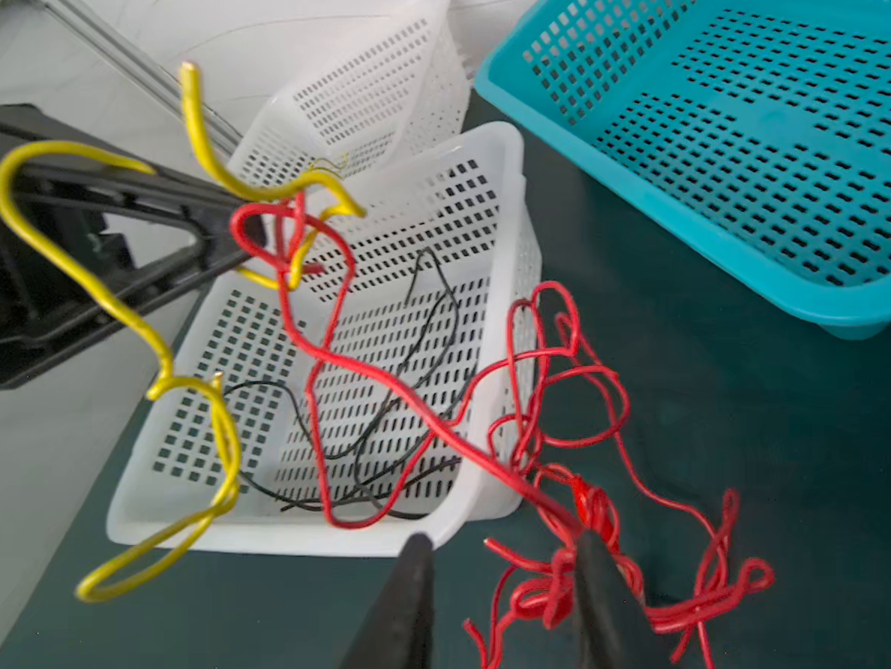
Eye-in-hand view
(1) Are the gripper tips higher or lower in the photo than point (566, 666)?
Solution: higher
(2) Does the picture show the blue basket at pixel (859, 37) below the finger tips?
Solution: no
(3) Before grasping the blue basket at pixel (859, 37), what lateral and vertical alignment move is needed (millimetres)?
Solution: 265 mm to the right / 68 mm up
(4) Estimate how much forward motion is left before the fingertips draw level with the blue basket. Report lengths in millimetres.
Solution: 344 mm
